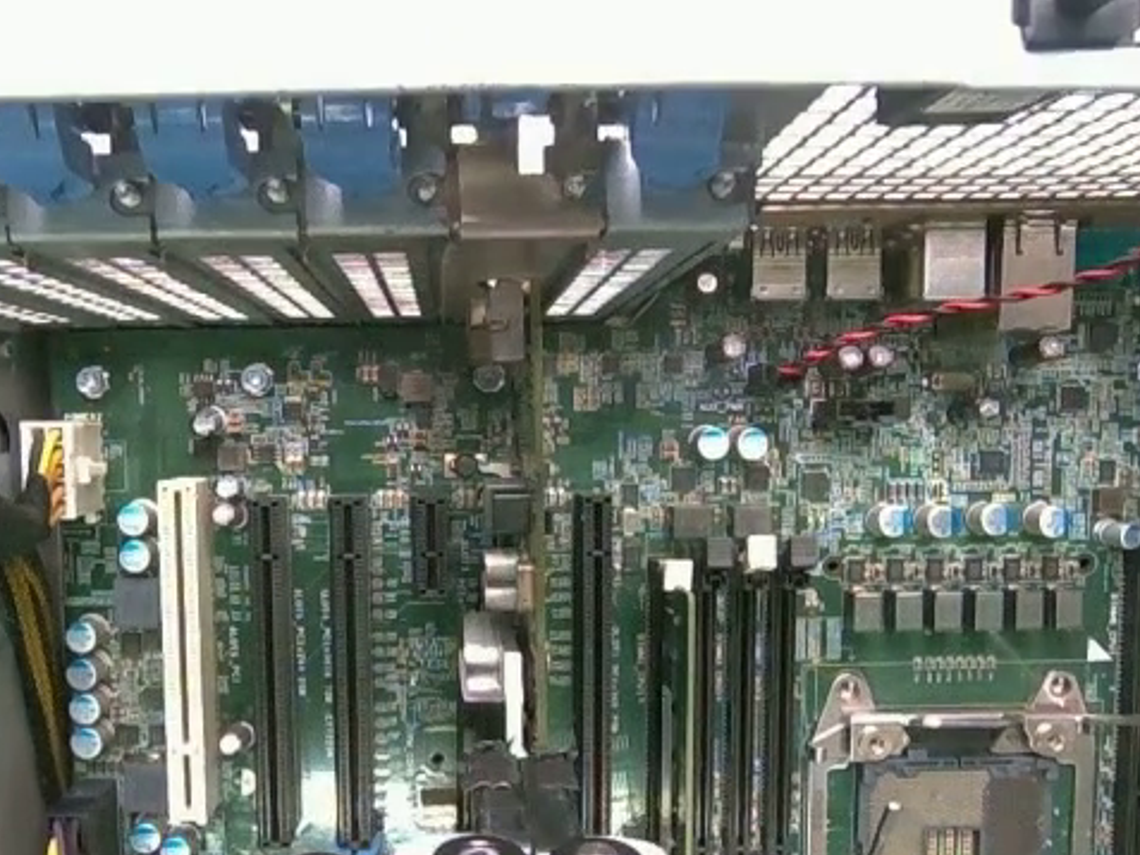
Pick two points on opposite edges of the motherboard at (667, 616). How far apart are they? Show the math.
True size ~ 27.4 cm
Edge pixels: (67, 631), (1126, 605)
Size in pixels = sqrt((1126 - 67)**2 + (631 - 605)**2) = 1059 px
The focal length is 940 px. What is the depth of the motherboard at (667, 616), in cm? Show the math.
Depth = focal length * true size / size in pixels = 940 * 27.4 / 1059 = 24.3 cm
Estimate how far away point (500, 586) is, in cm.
18.4
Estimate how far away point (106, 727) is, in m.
0.24
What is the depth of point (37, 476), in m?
0.20
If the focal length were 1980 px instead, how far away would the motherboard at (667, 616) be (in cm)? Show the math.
Depth = focal length * true size / size in pixels = 1980 * 27.4 / 1059 = 51.2 cm
